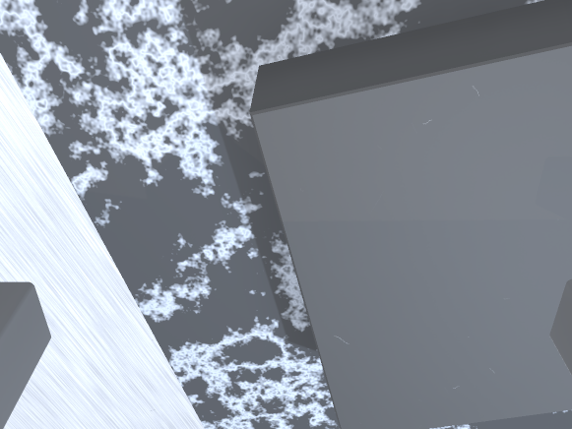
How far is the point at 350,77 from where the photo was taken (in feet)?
0.585

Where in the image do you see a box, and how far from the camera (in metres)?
(441, 210), 0.189 metres

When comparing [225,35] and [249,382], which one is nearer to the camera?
[225,35]

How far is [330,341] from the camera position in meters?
0.224

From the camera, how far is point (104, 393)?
0.321 metres

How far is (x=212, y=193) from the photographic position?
0.248m

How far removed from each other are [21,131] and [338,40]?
5.50 inches

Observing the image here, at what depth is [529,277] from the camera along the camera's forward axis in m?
0.204

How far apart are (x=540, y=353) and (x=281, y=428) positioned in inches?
6.73

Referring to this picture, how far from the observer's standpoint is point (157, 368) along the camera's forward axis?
1.016ft

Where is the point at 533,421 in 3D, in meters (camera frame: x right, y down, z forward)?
(0.149, 0.125, 0.328)

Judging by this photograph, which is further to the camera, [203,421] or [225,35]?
[203,421]

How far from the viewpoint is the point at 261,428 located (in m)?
0.335

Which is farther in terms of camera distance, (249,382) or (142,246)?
(249,382)

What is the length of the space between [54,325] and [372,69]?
21.9 cm

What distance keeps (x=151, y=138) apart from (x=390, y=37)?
10.7 centimetres

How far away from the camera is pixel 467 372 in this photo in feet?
0.761

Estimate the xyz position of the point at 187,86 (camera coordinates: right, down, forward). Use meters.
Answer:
(-0.040, -0.052, 0.221)
